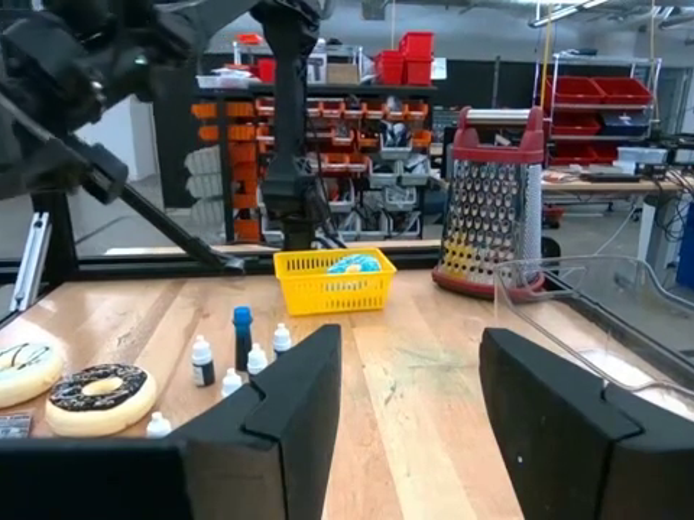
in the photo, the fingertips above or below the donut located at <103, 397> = Above.
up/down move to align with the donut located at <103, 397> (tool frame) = Down by 17.8 centimeters.
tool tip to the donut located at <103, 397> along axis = 21.5 centimeters.
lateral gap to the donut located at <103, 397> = Left by 21.8 centimeters.
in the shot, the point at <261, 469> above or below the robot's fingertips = Below.
